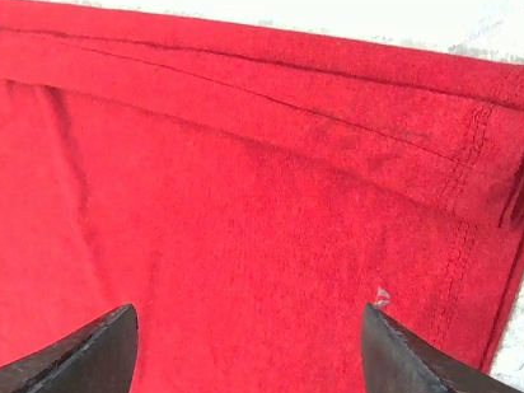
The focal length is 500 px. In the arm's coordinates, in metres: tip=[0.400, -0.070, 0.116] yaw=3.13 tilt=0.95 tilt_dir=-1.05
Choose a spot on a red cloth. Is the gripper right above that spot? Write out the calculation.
Red cloth: pixel (233, 181)
Where the gripper would land: (382, 277)
Offset right in the picture ≈ -0.087 m
Offset up in the picture ≈ 0.047 m
Picture right, in the arm's axes = (cos(yaw), sin(yaw)) = (cos(3.13), sin(3.13)) = (-1.000, 0.012)
Picture up, in the arm's axes = (-sin(yaw), cos(yaw)) = (-0.012, -1.000)
Move = offset right * picture right + offset up * picture up = -0.087 * (-1.000, 0.012) + 0.047 * (-0.012, -1.000) = (0.086, -0.048) m
Goal = tip + move = (0.400, -0.070) + (0.086, -0.048) = (0.486, -0.118) m
Length of the move = sqrt(0.086^2 + (-0.048)^2) = 0.098 m
Lined up (within 0.02 m)? 0.098 >= 0.02, so no
